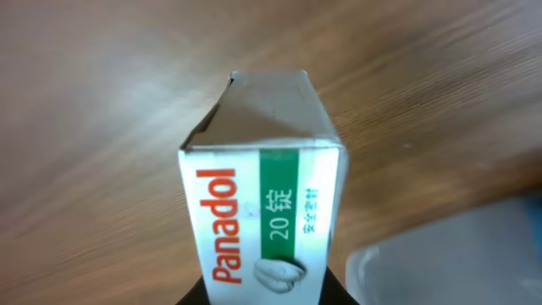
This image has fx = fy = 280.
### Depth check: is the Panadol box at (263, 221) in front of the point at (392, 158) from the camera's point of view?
Yes

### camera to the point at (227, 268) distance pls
55 millimetres

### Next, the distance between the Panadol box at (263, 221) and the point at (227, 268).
14 millimetres

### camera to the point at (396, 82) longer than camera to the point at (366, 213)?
No

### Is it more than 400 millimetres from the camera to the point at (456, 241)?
No

